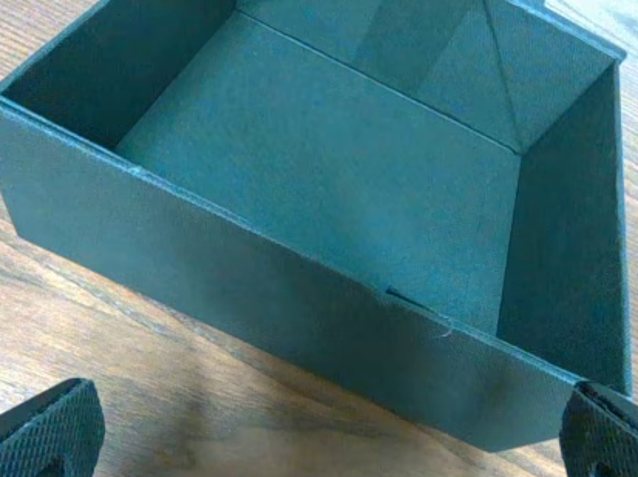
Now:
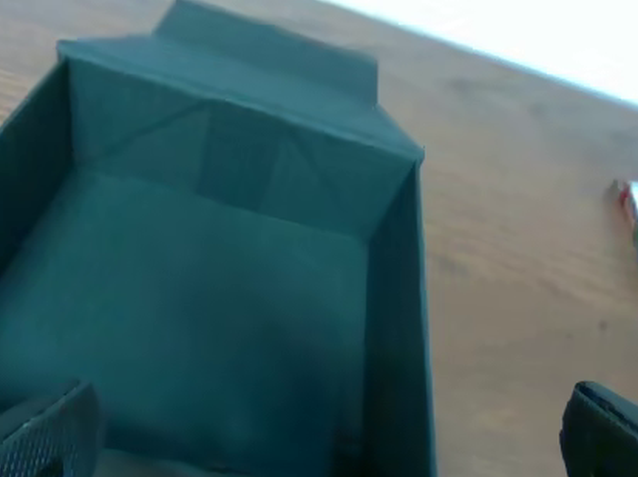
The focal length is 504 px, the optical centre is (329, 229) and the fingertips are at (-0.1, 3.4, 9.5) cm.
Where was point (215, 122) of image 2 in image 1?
out of view
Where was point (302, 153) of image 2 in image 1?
[486, 29]
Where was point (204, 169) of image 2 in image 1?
[372, 32]
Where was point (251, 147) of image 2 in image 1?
[432, 13]
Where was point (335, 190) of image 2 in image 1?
[509, 82]
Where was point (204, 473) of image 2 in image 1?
[380, 291]
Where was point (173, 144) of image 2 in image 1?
out of view
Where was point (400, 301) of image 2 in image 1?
[578, 203]
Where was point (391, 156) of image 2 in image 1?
[588, 49]
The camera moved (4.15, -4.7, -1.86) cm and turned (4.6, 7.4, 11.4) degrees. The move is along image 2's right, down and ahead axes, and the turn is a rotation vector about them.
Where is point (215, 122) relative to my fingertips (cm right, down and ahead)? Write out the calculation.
Match in image 1: out of view, so can't triangulate
Estimated depth ≈ 27.1 cm
Right of the camera = (x - centre x) · depth / focal length = (215 - 329) · 27.1 / 504 = -6.1 cm
Down from the camera = (y - centre y) · depth / focal length = (122 - 229) · 27.1 / 504 = -5.8 cm
Offset = (right, down, depth) - fingertips = (-6.1, -5.8, 27.1) - (-0.1, 3.4, 9.5) = (-6.0, -9.2, 17.6) cm
Is that point where the fingertips would close? no
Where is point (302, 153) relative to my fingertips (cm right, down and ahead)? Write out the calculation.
Match in image 1: (486, 29)
Lens distortion: small
Corrected for the turn = (486, 29) rotated by (-4.6, -7.4, -11.4) degrees = (378, 60)
Parallax in y = 60 - 153 = -93 px
Pixels from centre = 60 - 229 = -169 px
Depth = (focal length · move down - pixels from centre · move ahead) / parallax = (504 · (-4.7) - (-169) · (-1.86)) / (-93) = (-2368.8 - 314.34) / (-93) = -2683.14 / (-93) = 28.9 cm
Right of the camera = (x - centre x) · depth / focal length = (302 - 329) · 28.9 / 504 = -1.5 cm
Down from the camera = (y - centre y) · depth / focal length = (153 - 229) · 28.9 / 504 = -4.4 cm
Offset = (right, down, depth) - fingertips = (-1.5, -4.4, 28.9) - (-0.1, 3.4, 9.5) = (-1.4, -7.8, 19.4) cm
Is that point where the fingertips would close? no
